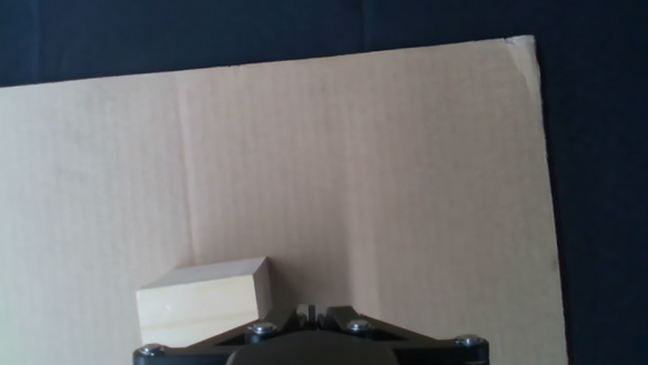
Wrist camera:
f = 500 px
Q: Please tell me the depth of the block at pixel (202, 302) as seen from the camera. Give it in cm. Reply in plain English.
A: Relative to the camera, the block at pixel (202, 302) sits at a depth of 25.7 cm.
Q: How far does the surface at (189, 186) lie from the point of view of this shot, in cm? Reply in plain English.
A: Relative to the camera, the surface at (189, 186) sits at a depth of 32.0 cm.
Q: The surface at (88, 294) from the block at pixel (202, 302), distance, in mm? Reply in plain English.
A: A straight line from the surface at (88, 294) to the block at pixel (202, 302) would be 109 mm long.
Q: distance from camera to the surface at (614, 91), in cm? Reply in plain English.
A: Along the camera's viewing axis, the surface at (614, 91) is 32.3 cm out.
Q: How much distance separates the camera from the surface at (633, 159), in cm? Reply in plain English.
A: The surface at (633, 159) is at a depth of 32.3 cm.
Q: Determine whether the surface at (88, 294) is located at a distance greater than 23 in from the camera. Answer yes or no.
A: No
